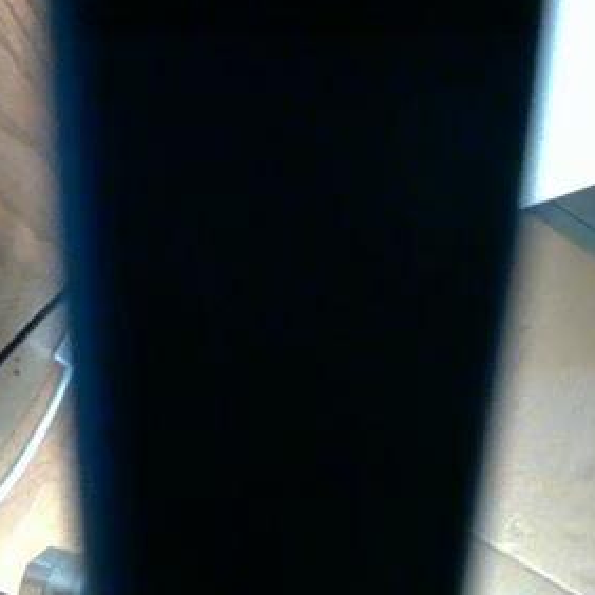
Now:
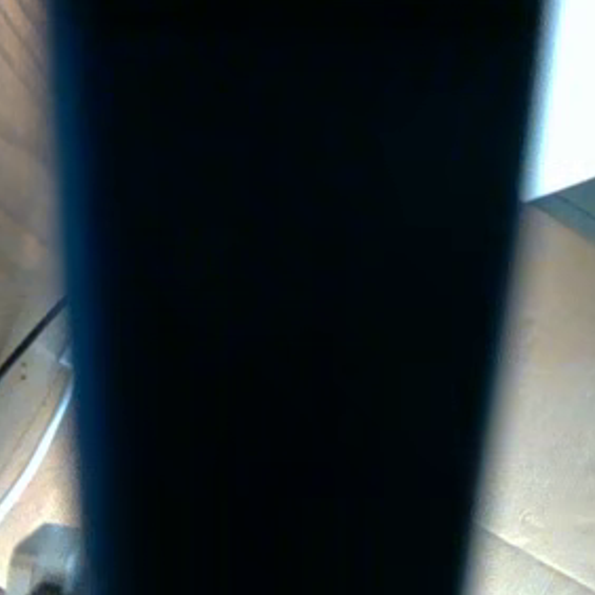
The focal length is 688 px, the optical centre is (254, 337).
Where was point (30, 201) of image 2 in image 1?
[30, 195]
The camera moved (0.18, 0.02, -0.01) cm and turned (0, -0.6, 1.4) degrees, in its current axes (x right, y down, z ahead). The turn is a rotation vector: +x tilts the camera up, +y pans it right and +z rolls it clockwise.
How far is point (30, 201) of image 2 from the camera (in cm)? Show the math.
Match in image 1: (30, 195)
Lens distortion: small
Corrected for the turn = (30, 195) rotated by (0, 0.6, -1.4) degrees = (35, 201)
Shift in x = 35 − 30 = 5 px, too small to triangulate
Depth by eye ≈ 28.8 cm
